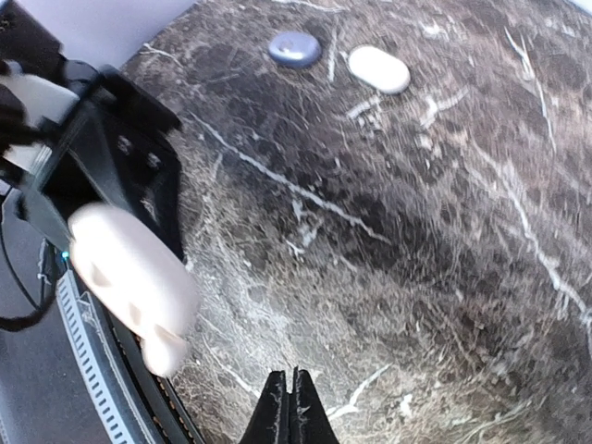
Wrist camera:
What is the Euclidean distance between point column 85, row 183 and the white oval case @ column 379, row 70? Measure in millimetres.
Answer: 270
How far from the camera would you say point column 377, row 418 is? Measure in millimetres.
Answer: 207
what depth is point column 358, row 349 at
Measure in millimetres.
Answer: 229
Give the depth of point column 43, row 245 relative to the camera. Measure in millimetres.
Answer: 397
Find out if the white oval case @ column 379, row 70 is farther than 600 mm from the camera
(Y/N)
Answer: N
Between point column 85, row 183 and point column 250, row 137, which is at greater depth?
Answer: point column 250, row 137
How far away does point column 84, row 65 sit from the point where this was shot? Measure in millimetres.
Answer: 186
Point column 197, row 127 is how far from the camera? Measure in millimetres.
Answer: 355
